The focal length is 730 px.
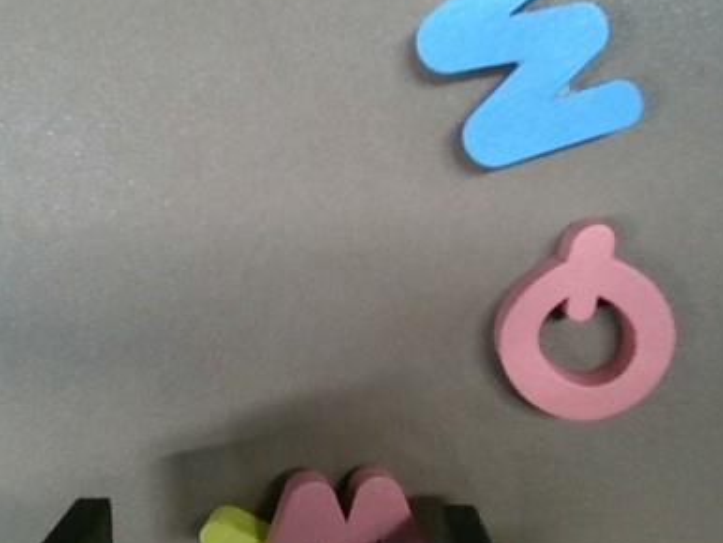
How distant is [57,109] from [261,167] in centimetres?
4.4

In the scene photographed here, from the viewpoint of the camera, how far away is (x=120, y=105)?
14.5cm

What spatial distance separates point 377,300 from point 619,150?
0.181 feet

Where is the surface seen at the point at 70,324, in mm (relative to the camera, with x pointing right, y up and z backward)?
(-64, -12, -155)

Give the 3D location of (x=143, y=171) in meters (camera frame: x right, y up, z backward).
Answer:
(-0.045, 0.021, -0.148)

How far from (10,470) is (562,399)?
125 millimetres

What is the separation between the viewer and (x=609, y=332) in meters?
0.149

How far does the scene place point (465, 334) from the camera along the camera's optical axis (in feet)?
0.495

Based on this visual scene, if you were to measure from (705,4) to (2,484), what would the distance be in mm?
179

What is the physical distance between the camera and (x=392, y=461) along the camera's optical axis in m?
0.158

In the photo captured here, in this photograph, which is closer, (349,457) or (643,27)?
(643,27)

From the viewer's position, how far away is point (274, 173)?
0.146 meters

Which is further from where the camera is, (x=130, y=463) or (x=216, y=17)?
(x=130, y=463)

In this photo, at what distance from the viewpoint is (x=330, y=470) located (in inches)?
6.25

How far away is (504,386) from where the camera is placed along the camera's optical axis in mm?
153

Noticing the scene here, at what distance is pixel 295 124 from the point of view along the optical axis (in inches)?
5.67

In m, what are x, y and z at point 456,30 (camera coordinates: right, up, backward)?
(0.017, 0.043, -0.132)

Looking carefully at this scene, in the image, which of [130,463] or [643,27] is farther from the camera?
[130,463]

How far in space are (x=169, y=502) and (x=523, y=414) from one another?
81 mm

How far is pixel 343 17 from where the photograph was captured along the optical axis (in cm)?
13.9

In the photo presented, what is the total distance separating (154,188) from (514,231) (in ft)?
0.241
